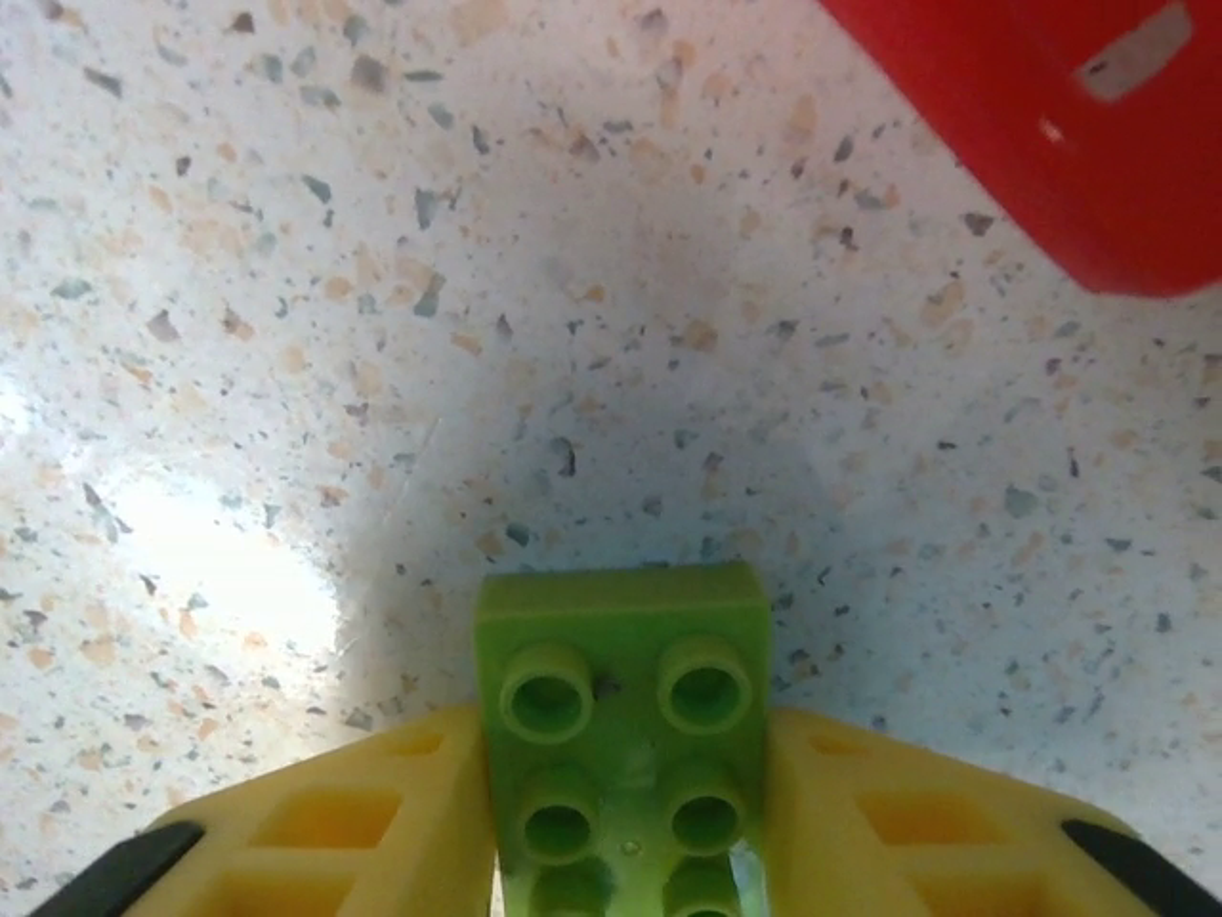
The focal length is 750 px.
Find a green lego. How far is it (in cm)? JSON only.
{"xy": [621, 677], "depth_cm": 7.9}
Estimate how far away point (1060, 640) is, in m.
0.093
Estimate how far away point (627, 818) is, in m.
0.084
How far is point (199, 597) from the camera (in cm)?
8.5
